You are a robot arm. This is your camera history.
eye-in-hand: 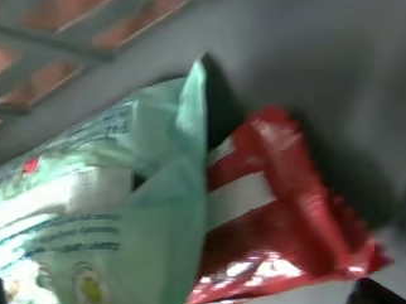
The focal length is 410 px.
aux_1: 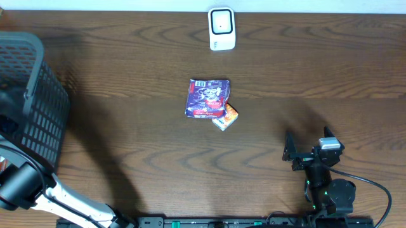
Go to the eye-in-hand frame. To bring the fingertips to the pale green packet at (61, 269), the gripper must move 24 mm to the left, 10 mm up and 1 mm back.
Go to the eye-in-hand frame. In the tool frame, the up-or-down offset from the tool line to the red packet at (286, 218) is 16 mm up.
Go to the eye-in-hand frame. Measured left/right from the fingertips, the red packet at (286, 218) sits 28 mm to the right.
